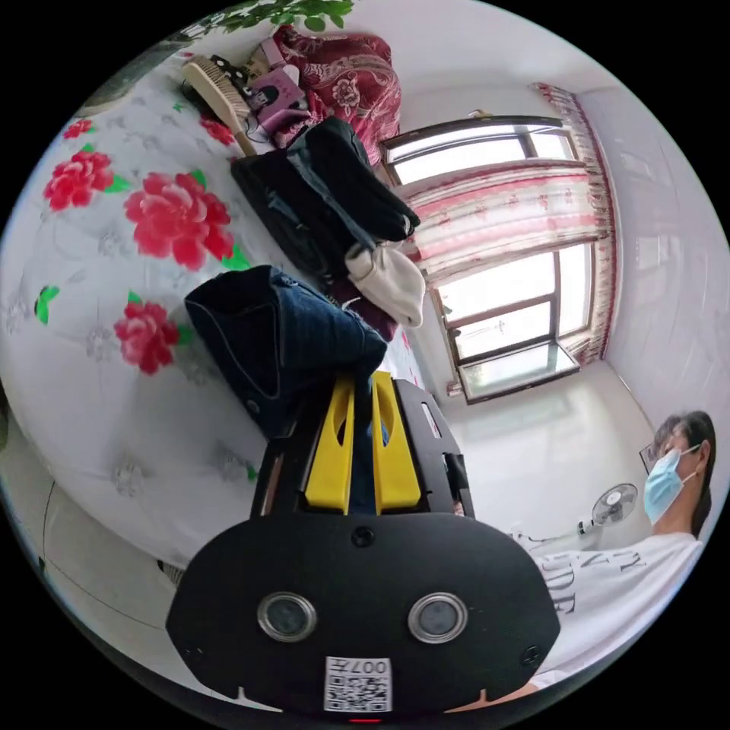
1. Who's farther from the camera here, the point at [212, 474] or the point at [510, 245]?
point at [510, 245]
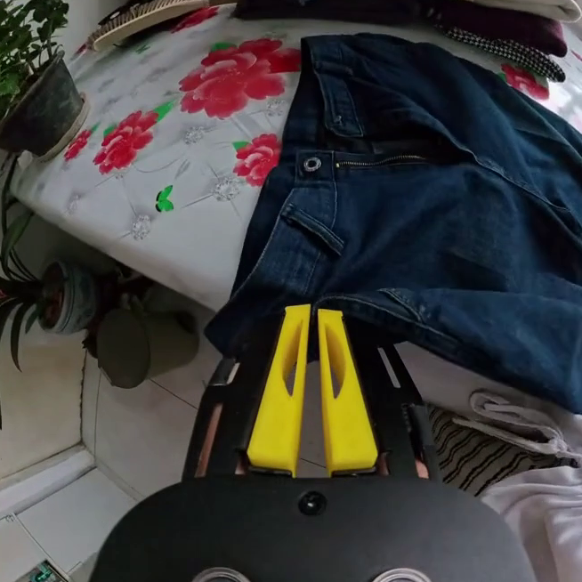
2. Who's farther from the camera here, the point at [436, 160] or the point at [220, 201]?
point at [220, 201]
